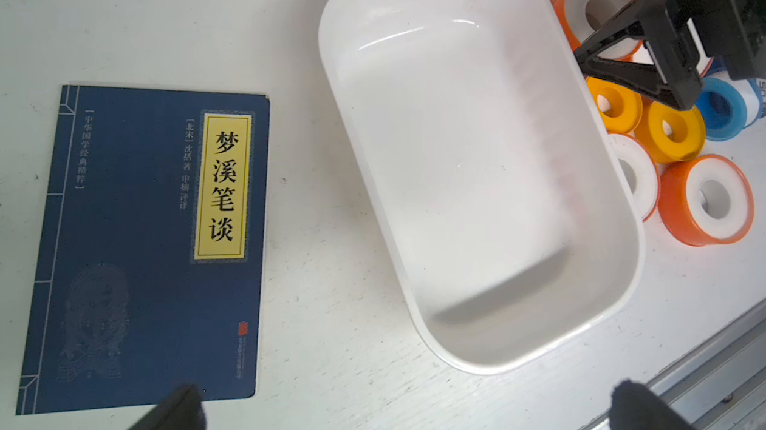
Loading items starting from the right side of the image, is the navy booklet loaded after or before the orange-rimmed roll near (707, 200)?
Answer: After
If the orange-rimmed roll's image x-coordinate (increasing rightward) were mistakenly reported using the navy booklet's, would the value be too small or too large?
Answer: Too small
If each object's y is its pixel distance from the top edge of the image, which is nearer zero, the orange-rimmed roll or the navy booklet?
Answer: The orange-rimmed roll
